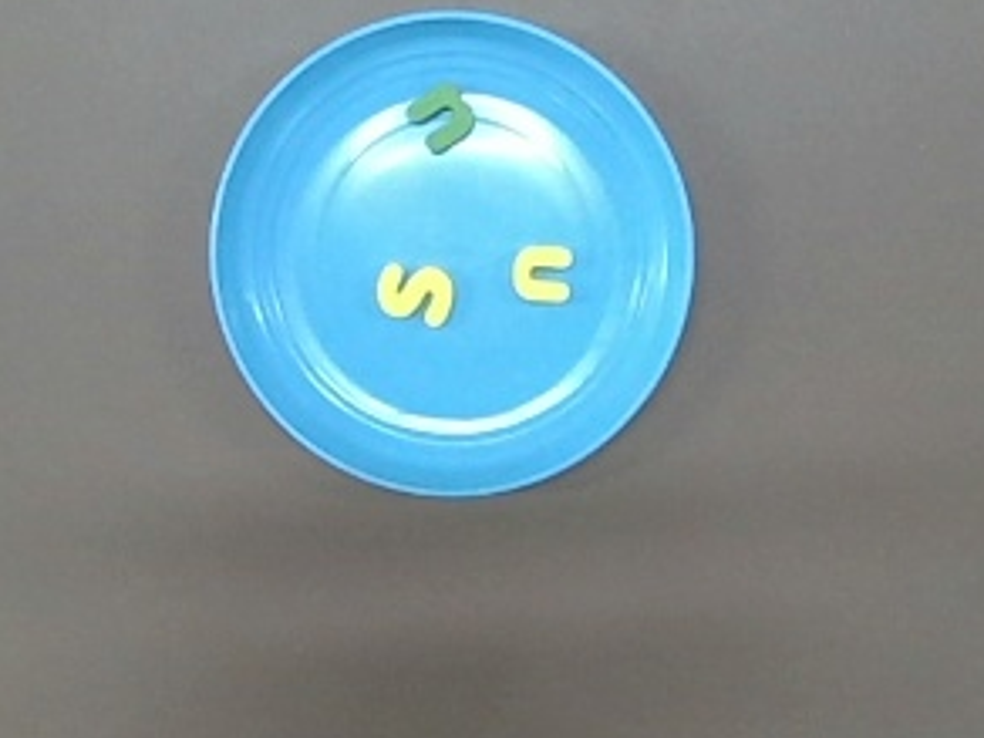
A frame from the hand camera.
For my lab report, what is the width of the blue plate seen at (315,345)?
To fit around the blue plate seen at (315,345), the fingers should spread 19.9 centimeters.
